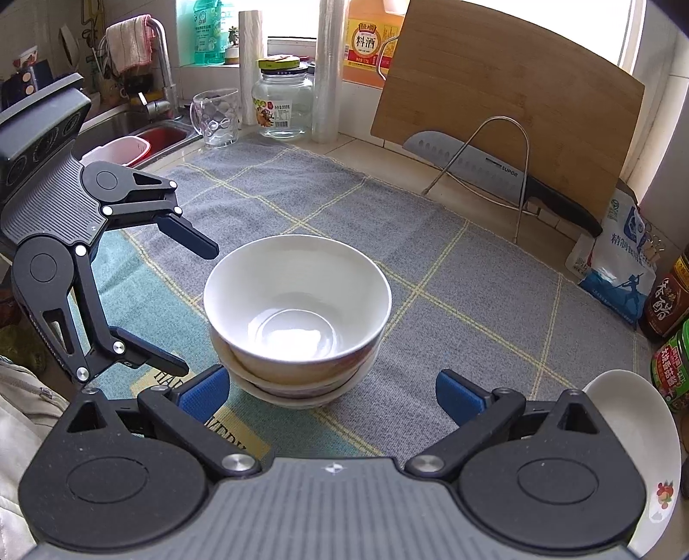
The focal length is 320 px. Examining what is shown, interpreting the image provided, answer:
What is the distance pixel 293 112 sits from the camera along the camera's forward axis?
483mm

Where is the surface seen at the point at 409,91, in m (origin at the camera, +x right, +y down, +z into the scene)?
(0.105, -0.282, 0.371)

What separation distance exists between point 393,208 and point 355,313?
0.783 ft

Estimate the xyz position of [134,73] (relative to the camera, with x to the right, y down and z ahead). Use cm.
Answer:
(-65.3, -72.3, 70.2)

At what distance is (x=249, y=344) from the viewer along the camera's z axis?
18.5 centimetres

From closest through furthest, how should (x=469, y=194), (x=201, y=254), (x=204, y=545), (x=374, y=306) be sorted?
1. (x=204, y=545)
2. (x=374, y=306)
3. (x=201, y=254)
4. (x=469, y=194)

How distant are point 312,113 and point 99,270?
0.415m

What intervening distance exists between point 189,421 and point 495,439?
0.077 meters

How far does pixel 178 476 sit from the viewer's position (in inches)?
1.82

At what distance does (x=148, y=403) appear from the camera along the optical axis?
76mm

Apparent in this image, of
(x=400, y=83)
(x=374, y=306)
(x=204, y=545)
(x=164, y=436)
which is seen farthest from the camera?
(x=400, y=83)

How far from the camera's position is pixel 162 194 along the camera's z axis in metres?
0.218

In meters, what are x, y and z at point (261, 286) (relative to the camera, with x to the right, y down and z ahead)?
(-0.047, -0.006, 0.203)

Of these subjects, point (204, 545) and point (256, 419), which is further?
point (256, 419)

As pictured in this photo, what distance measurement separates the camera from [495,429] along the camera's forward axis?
0.067m

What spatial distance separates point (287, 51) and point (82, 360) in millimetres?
773

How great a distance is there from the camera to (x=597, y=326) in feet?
0.953

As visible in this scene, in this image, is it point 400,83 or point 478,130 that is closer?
point 478,130

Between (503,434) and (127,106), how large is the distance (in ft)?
4.020

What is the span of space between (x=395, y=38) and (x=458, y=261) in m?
0.335

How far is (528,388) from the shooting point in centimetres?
24.2

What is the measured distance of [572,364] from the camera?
0.259 meters

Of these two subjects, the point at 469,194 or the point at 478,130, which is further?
the point at 469,194
